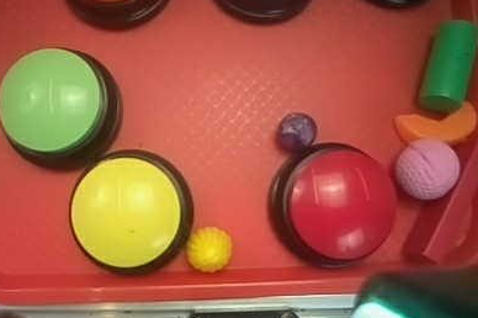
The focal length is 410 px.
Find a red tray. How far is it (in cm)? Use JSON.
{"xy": [198, 78], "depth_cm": 30.6}
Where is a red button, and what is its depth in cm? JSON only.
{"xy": [336, 200], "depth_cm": 26.1}
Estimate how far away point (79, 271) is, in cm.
29.6
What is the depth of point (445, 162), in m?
0.27
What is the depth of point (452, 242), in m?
0.29
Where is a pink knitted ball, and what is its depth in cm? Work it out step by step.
Location: (425, 169)
Edge pixels: (405, 191), (450, 146)
Apparent size = sqrt((450 - 405)^2 + (191 - 146)^2) = 64 px
Actual size: about 4.3 cm
Depth = focal length * actual size / apparent size = 410 * 4.3 / 64 = 27.5 cm
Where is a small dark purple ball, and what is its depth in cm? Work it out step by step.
Location: (296, 130)
Edge pixels: (280, 147), (311, 117)
Apparent size = sqrt((311 - 280)^2 + (147 - 117)^2) = 43 px
Actual size: about 3.0 cm
Depth = focal length * actual size / apparent size = 410 * 3.0 / 43 = 28.6 cm
